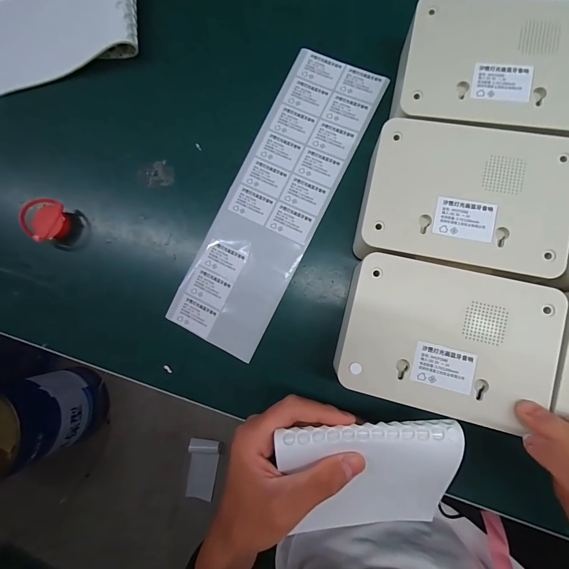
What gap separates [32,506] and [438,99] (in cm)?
129.9

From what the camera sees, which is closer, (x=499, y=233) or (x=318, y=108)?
(x=499, y=233)

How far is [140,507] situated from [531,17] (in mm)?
1406

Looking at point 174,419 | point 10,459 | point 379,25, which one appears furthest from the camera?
point 174,419

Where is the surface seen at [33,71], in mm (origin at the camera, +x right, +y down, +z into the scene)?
(-310, -263, 371)

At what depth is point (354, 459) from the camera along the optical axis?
206mm

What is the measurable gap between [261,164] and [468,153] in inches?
6.99

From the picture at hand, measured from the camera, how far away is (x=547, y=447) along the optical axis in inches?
6.68

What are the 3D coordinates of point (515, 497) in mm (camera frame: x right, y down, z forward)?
(197, 182, 256)

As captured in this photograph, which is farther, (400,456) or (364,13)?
(364,13)

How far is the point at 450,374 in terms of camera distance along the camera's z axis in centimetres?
21.1

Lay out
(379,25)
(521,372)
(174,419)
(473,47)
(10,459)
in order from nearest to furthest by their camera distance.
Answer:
1. (521,372)
2. (473,47)
3. (379,25)
4. (10,459)
5. (174,419)

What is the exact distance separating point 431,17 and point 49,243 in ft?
1.319

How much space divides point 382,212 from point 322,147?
0.108m

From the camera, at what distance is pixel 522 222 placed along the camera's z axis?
213mm

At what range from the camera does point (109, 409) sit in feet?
3.289

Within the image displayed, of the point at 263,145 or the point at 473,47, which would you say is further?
the point at 263,145

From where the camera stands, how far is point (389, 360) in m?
0.218

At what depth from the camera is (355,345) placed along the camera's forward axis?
0.220m

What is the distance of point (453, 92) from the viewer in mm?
227

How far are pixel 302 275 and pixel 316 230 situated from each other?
0.046 meters

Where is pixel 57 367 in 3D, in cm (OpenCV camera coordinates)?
(-82.8, 30.2, 109.6)

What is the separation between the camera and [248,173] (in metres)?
0.298
